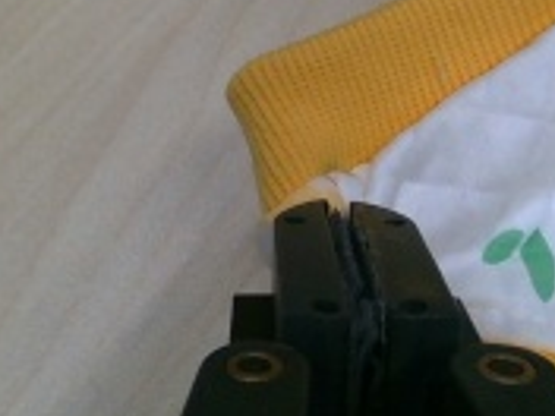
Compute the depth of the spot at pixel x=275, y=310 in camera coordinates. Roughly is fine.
Depth: 3 inches.
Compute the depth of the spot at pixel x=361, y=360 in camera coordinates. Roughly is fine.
Depth: 3 inches.
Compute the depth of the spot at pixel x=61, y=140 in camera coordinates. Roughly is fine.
Depth: 6 inches.
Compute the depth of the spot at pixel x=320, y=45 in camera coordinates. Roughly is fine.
Depth: 5 inches.
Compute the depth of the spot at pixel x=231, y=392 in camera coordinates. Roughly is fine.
Depth: 3 inches.
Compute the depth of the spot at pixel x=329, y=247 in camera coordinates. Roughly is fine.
Depth: 4 inches.
